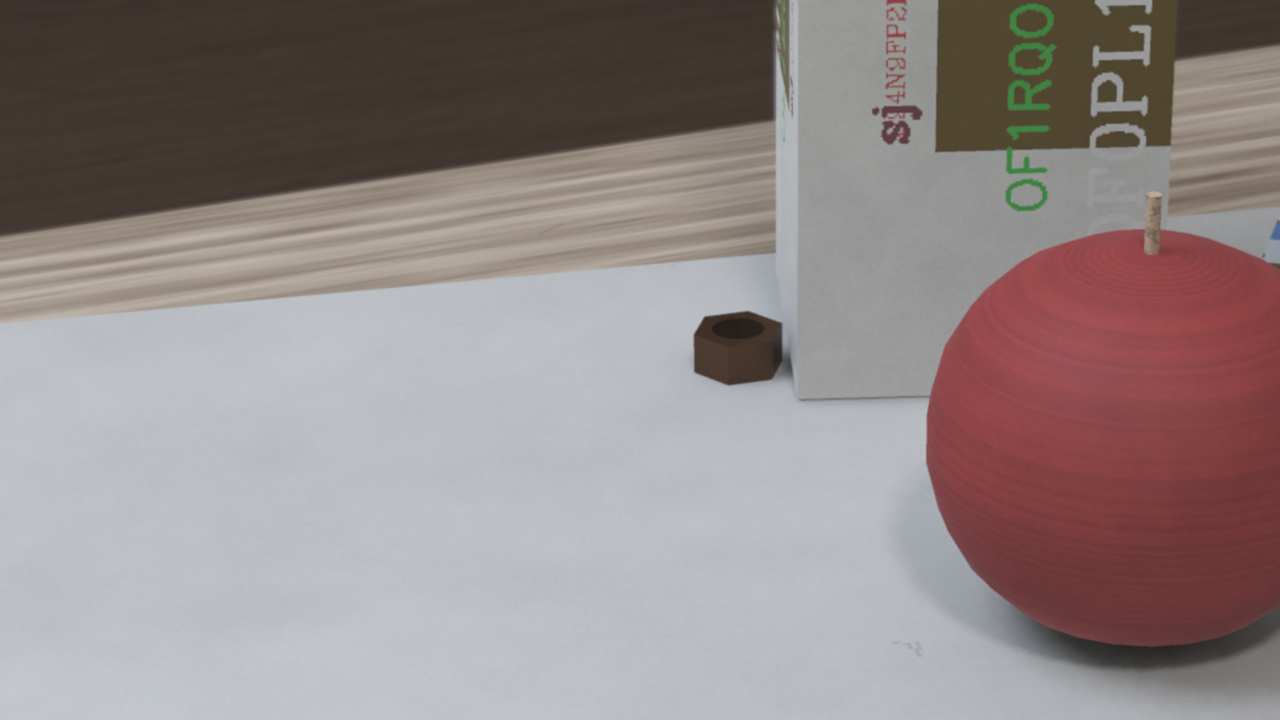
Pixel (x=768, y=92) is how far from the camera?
311.2 cm.
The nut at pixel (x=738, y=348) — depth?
69.6 cm.
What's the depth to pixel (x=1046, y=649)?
59.8 cm.
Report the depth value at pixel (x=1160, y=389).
56.0 cm.
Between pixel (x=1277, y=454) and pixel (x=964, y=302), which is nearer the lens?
Pixel (x=1277, y=454).
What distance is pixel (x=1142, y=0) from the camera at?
65.9 cm.
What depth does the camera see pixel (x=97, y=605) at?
61.8 cm.
